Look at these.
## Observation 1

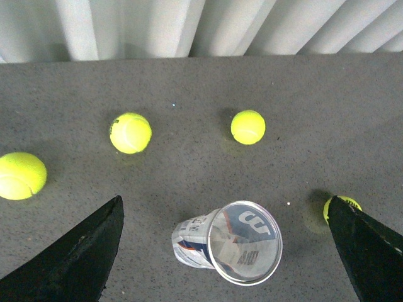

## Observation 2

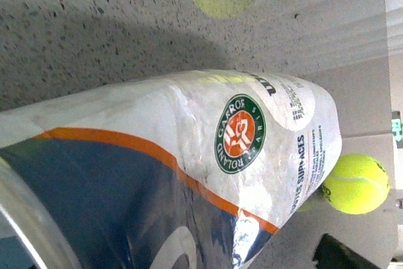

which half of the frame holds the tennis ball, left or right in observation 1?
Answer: Left
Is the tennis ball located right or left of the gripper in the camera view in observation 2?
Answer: Right
